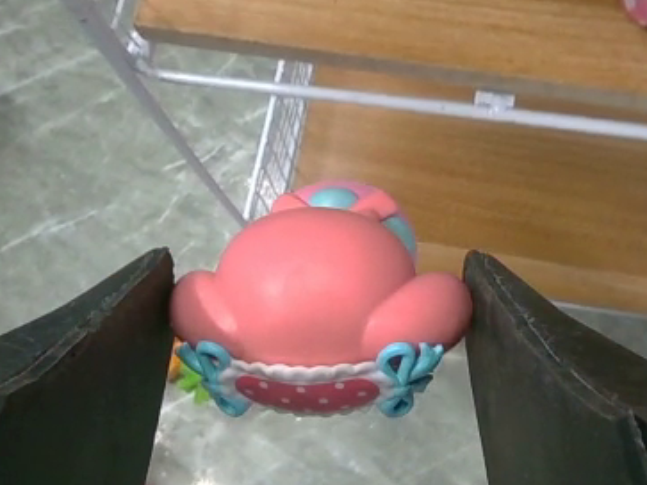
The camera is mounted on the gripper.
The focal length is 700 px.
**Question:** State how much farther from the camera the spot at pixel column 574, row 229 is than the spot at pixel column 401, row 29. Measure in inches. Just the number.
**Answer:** 8.7

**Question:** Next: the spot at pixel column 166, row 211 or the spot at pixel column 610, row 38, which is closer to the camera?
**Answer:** spot at pixel column 610, row 38

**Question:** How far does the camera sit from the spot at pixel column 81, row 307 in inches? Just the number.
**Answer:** 4.4

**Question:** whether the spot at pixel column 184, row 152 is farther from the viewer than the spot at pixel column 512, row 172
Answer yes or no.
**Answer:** no

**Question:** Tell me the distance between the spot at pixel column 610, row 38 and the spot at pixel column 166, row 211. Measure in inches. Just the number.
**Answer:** 12.5

